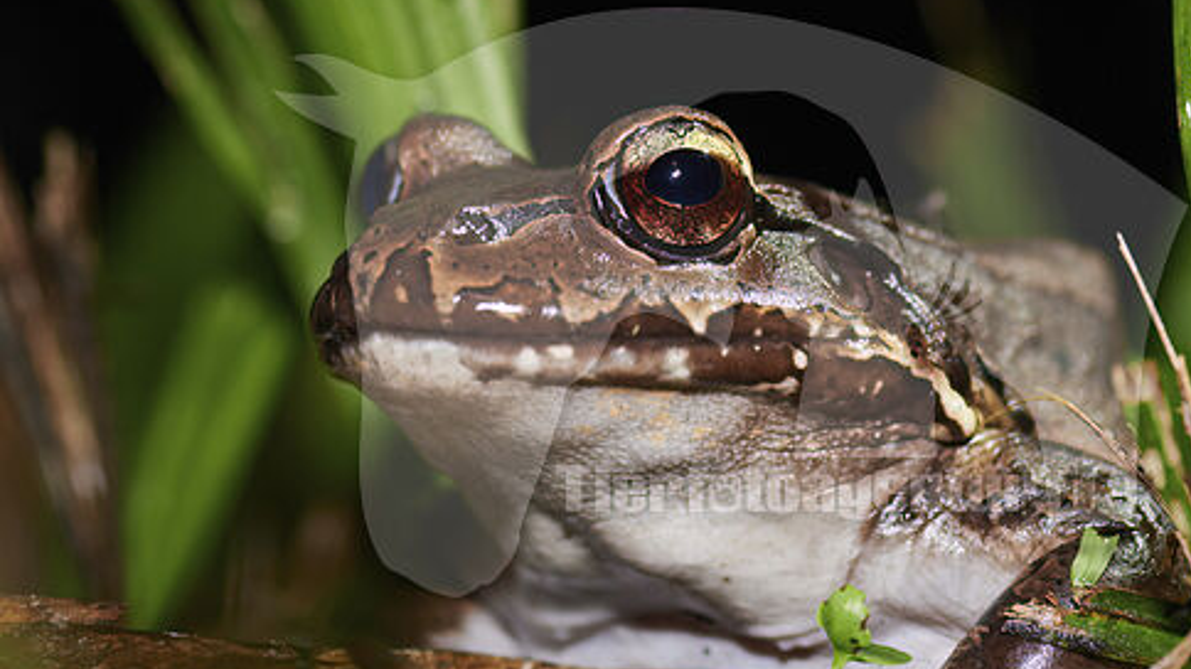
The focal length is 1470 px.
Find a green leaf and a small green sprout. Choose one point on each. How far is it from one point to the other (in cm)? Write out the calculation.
Green leaf: at (200, 443), depth: about 13.4 cm
Small green sprout: at (852, 633), depth: about 10.2 cm
Offset in the image plane: about 5.8 cm
Depth offset = 13.4 - 10.2 = 3.2 cm
Straight-line distance = sqrt(offset in the image plane^2 + depth offset^2) = sqrt(5.8^2 + 3.2^2) = 6.6 cm
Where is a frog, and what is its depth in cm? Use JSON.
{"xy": [739, 394], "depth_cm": 10.2}
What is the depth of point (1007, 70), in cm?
17.4
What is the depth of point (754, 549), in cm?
11.2
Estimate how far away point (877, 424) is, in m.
0.11
